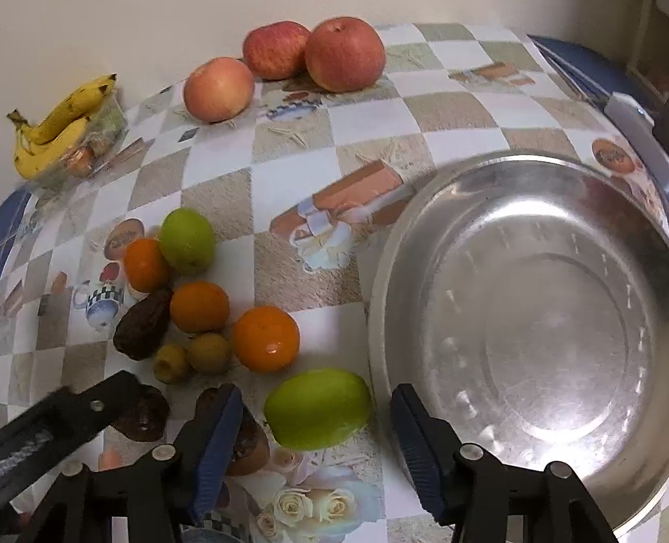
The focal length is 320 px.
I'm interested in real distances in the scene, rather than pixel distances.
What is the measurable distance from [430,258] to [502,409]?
0.091m

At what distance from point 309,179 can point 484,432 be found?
7.71 inches

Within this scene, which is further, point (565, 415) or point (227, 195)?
point (227, 195)

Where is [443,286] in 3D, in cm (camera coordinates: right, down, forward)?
(6.1, 0.7, 17.4)

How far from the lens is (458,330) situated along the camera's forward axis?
165 mm

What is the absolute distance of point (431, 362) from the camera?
0.156 meters

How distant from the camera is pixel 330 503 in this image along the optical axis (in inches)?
5.37

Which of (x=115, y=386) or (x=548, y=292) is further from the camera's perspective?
(x=548, y=292)

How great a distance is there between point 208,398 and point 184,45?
1.439ft

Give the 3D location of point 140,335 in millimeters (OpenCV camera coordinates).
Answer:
(-122, 38, 173)

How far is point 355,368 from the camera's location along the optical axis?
16.9cm

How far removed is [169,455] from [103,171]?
0.386 meters

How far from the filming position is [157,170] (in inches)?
10.78

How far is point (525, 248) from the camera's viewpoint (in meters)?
0.180

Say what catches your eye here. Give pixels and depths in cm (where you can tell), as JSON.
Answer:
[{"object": "steel bowl", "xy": [541, 336], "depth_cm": 15.7}, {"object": "white box", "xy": [647, 141]}, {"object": "green fruit", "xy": [317, 409], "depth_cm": 12.9}]

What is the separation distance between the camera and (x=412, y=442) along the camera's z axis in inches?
3.23

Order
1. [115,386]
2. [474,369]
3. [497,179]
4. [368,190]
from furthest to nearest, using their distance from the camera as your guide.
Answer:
[368,190] → [497,179] → [474,369] → [115,386]

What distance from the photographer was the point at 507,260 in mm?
179
